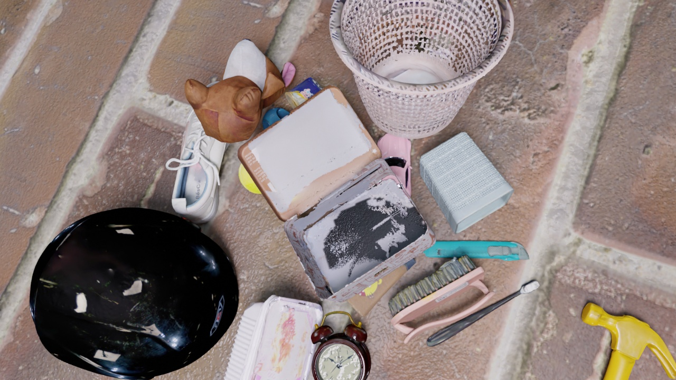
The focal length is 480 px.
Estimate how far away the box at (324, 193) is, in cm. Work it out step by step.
Edge pixels: (291, 111), (385, 275)
Actual span across the line of sight ≈ 26.7 cm
Span in the image = √((385 − 291)² + (275 − 111)²) = 189 px
Distance = focal length × actual span ÷ span in the image = 480 × 26.7 ÷ 189 = 67.8 cm
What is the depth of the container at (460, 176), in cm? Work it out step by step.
Edge pixels: (441, 143), (486, 216)
Actual span across the line of sight ≈ 12.4 cm
Span in the image = √((486 − 441)² + (216 − 143)²) = 86 px
Distance = focal length × actual span ÷ span in the image = 480 × 12.4 ÷ 86 = 69.2 cm
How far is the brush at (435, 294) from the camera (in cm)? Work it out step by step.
Edge pixels: (390, 323), (483, 271)
Actual span across the line of sight ≈ 14.8 cm
Span in the image = √((483 − 390)² + (323 − 271)²) = 107 px
Distance = focal length × actual span ÷ span in the image = 480 × 14.8 ÷ 107 = 66.4 cm
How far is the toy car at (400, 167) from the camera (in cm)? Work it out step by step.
Edge pixels: (408, 139), (408, 196)
Actual span across the line of sight ≈ 8.8 cm
Span in the image = 196 − 139 = 57 px
Distance = focal length × actual span ÷ span in the image = 480 × 8.8 ÷ 57 = 74.1 cm
